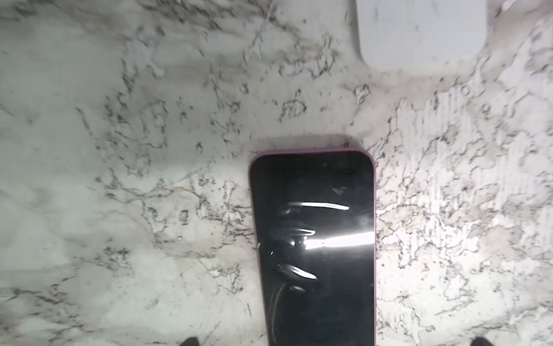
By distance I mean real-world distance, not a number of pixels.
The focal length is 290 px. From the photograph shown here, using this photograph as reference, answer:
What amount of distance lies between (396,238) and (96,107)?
0.605ft

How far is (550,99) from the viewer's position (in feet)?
0.465

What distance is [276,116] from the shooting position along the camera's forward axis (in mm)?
168

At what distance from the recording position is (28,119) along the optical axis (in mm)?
190

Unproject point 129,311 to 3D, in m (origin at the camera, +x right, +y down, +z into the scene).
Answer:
(-0.092, 0.085, 0.208)

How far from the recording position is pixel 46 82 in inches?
7.22

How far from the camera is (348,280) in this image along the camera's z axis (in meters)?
0.170

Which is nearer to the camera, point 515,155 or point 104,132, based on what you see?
point 515,155

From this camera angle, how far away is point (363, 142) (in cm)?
16.3

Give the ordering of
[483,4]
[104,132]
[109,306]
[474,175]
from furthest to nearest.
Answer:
1. [109,306]
2. [104,132]
3. [474,175]
4. [483,4]

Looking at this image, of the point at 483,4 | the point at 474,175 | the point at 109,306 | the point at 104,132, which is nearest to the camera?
the point at 483,4

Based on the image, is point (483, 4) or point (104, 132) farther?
point (104, 132)

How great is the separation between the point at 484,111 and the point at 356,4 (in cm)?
9.0

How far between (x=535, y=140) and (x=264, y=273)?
0.178 metres

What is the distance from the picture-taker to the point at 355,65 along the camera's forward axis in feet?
0.509

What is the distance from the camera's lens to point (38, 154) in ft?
0.633

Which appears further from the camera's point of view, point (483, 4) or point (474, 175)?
point (474, 175)

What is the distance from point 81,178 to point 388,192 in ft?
0.585

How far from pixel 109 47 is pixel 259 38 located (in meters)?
0.077

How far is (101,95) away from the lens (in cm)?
18.0

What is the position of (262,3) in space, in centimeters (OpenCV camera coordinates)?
(-0.5, -8.1, 15.8)

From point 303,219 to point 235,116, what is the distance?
0.066m

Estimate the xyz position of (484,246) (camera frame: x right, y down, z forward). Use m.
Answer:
(0.133, 0.044, 0.163)
